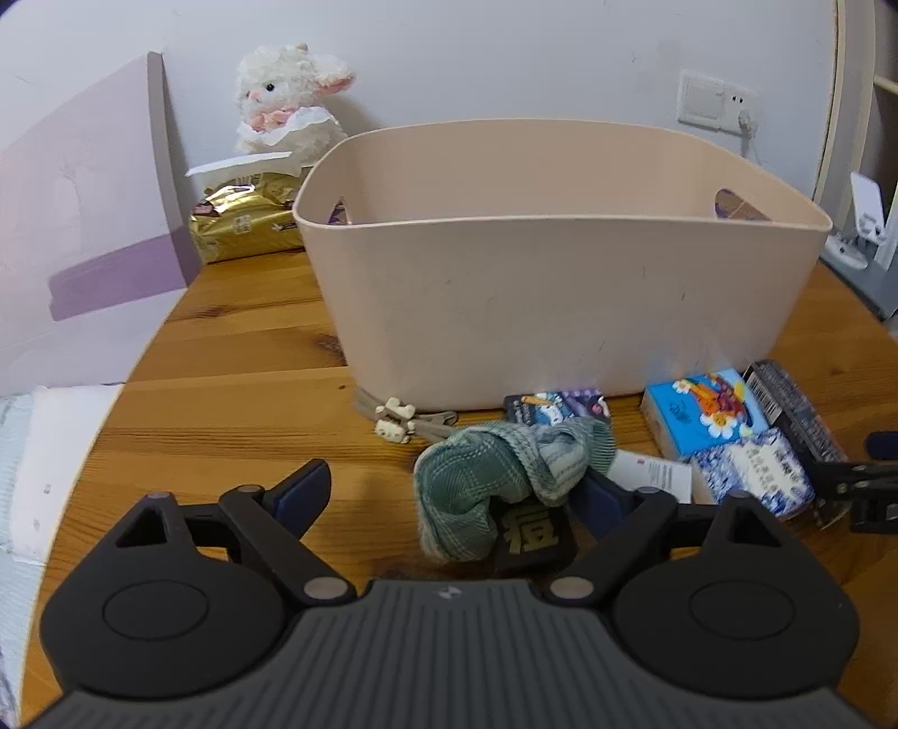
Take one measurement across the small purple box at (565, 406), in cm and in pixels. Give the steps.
Actual span ≈ 5.2 cm
Edge pixels: (504, 408), (608, 406)
Span in the image = sqrt((608 - 504)^2 + (408 - 406)^2) = 104 px
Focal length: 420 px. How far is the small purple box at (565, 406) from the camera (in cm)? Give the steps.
Distance from the camera = focal length * actual span / span in the image = 420 * 5.2 / 104 = 21.0 cm
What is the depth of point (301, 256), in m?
0.392
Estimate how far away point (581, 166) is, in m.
0.312
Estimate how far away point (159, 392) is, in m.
0.262
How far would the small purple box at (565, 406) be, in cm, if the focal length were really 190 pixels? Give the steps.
Distance from the camera = focal length * actual span / span in the image = 190 * 5.2 / 104 = 9.5 cm
